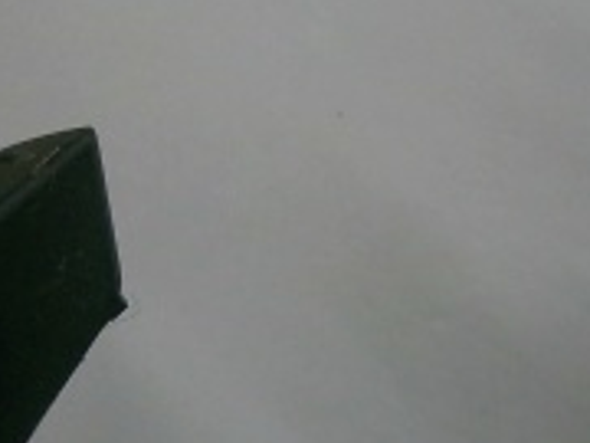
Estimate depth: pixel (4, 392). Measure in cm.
7.3 cm

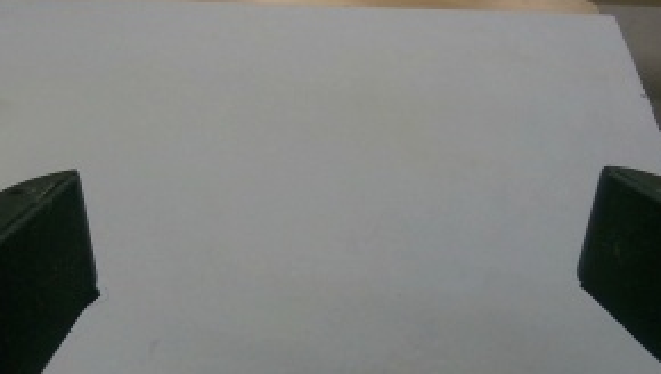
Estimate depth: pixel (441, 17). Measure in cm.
37.5 cm

